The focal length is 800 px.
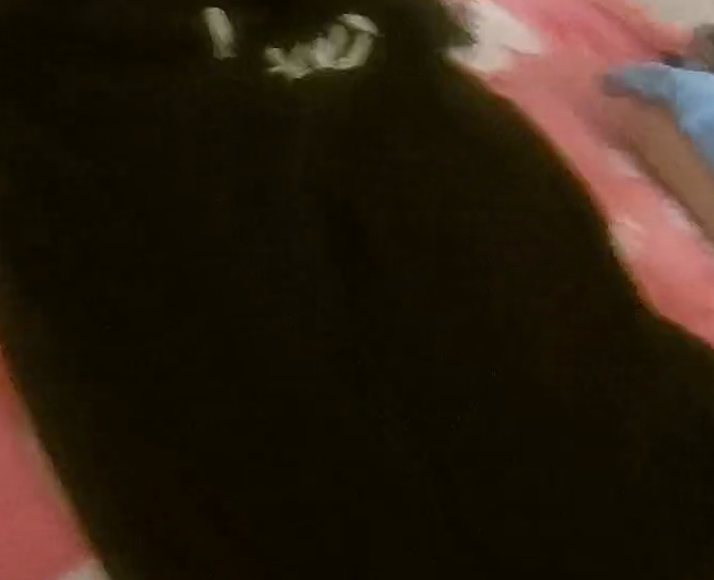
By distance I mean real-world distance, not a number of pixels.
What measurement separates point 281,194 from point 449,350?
3.12 inches

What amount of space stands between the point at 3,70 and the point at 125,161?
7.0 cm

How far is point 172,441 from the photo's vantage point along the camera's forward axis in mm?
184

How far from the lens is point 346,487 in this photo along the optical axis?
192 millimetres

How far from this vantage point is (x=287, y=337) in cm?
22.2

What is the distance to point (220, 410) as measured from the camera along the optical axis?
19.6 centimetres

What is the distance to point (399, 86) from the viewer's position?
39.9 centimetres

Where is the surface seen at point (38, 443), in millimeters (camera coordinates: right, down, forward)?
(-74, 35, 173)

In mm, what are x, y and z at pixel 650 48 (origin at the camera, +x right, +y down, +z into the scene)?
(318, -264, 795)

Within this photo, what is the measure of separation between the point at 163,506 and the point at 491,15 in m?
0.552

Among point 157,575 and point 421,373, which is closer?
point 157,575

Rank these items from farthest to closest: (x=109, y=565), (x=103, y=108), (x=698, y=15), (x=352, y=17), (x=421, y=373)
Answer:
(x=698, y=15) > (x=352, y=17) > (x=103, y=108) > (x=421, y=373) > (x=109, y=565)

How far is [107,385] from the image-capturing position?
0.190 meters

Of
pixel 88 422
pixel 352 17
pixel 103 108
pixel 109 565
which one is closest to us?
pixel 109 565

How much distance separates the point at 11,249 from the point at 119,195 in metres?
0.043

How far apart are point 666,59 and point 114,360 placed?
70.2 cm

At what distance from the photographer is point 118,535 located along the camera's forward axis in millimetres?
160

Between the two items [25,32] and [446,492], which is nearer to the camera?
[446,492]

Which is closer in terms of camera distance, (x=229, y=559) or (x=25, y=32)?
(x=229, y=559)

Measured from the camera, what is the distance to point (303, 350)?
221 millimetres

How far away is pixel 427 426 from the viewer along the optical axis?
21.8cm

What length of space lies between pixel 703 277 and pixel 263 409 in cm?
29.0

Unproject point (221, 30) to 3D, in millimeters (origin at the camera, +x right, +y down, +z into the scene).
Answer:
(-57, -119, 348)
